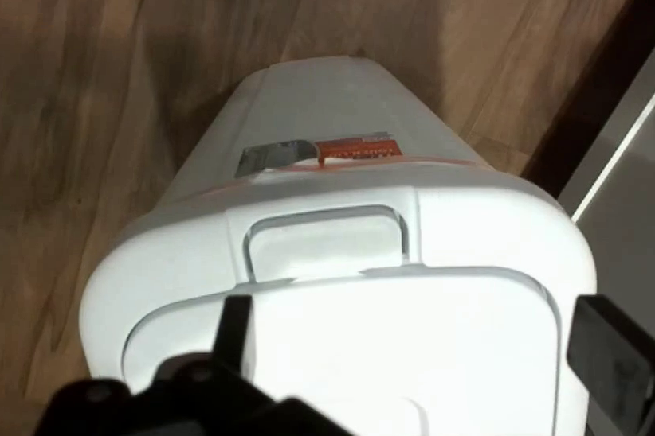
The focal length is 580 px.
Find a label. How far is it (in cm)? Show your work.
Pixel: (265, 156)
Endpoints: (240, 161), (396, 143)
Span in the image = √((396 - 240)² + (161 - 143)²) = 157 px
Actual span ≈ 11.1 cm
Depth = focal length × actual span / span in the image = 580 × 11.1 / 157 = 41.0 cm
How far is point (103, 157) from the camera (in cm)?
90.6
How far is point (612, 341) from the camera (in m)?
0.139
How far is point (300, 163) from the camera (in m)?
0.373
